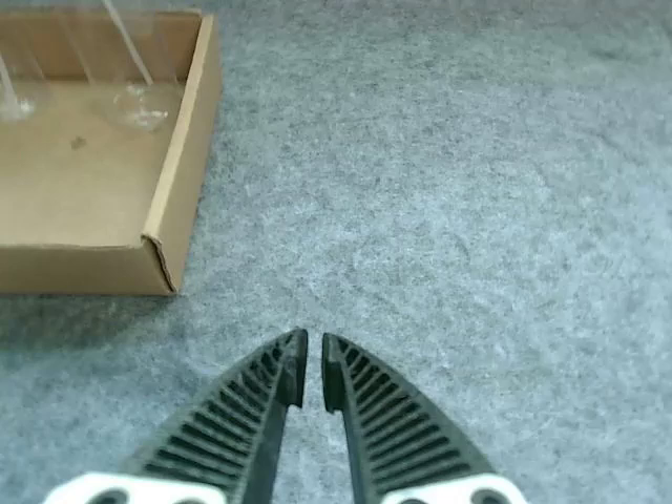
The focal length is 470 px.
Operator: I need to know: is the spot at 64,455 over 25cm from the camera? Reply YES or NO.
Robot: NO
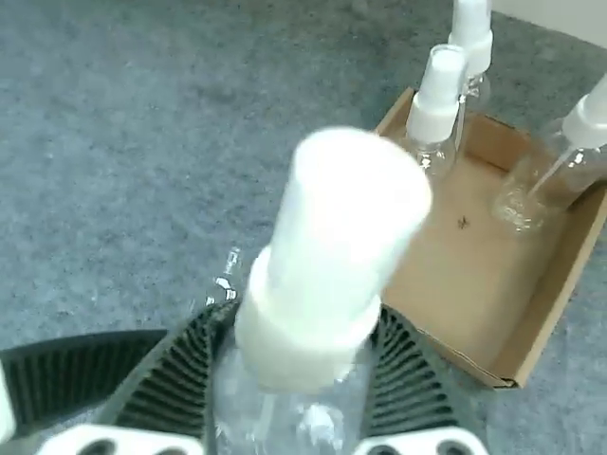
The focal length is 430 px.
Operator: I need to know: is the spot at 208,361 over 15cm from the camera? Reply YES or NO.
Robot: NO
